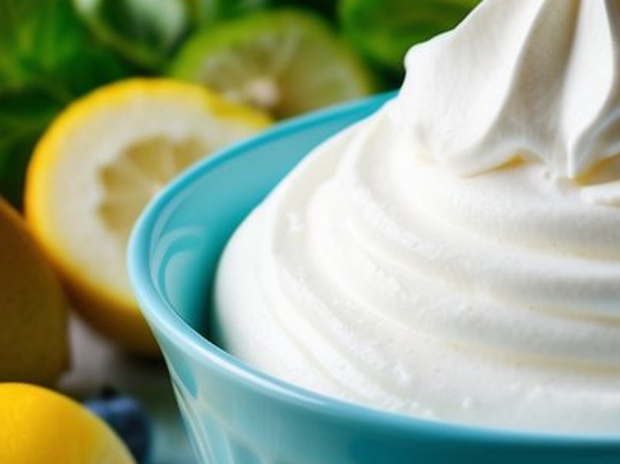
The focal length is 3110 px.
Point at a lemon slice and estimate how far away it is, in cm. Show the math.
Location: (119, 185)
Opposite edges: (71, 304), (171, 80)
Size in pixels = √((171 - 71)² + (304 - 80)²) = 245 px
Physical size ≈ 5.0 cm
Distance = focal length × physical size / size in pixels = 3110 × 5.0 / 245 = 63.5 cm
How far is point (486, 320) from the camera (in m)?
0.504
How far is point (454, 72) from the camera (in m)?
0.526
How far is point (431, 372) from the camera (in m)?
0.501
